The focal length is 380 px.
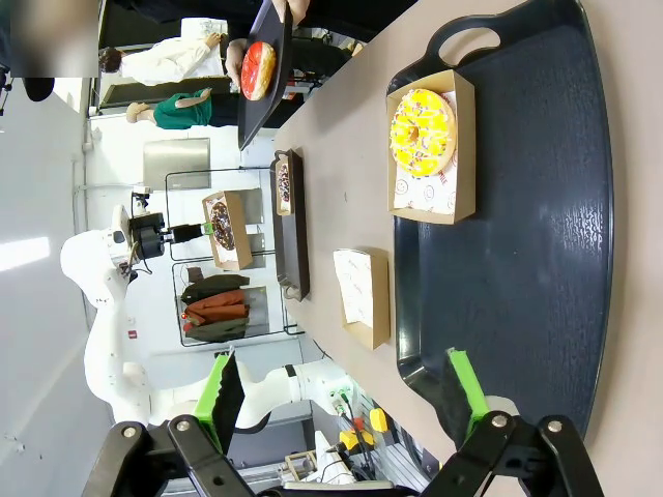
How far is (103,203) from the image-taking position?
3.86m

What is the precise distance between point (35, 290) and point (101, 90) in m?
3.06

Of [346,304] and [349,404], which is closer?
[346,304]

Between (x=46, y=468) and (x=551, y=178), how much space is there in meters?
3.21

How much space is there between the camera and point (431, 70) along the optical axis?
14.27 inches

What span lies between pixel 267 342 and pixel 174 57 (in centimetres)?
343.2

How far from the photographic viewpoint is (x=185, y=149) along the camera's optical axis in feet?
13.57

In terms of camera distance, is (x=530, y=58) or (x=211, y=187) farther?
(x=211, y=187)

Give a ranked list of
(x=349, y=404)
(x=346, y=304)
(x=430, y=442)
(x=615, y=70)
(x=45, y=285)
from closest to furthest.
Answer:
(x=615, y=70) → (x=430, y=442) → (x=346, y=304) → (x=349, y=404) → (x=45, y=285)

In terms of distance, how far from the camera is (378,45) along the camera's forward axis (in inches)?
19.37

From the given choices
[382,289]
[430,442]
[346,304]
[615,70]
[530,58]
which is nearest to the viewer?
[615,70]

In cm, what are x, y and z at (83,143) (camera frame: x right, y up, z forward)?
(-299.1, 137.4, 366.8)

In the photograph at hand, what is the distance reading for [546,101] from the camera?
0.25 m

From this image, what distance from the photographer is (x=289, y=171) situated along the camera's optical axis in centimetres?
88.2

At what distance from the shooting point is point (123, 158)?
3911 millimetres

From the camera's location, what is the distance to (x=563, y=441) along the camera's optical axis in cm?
7.7

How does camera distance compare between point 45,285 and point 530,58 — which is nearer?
point 530,58

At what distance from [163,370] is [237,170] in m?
2.60

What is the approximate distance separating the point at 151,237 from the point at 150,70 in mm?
1861

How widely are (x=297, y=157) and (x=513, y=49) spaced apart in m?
0.67

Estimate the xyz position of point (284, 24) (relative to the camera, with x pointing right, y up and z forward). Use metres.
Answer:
(-0.064, 0.308, 0.427)

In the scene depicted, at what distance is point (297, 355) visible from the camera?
15.203 ft

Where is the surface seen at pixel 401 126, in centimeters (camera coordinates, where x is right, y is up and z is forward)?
(7.6, 14.5, 39.3)
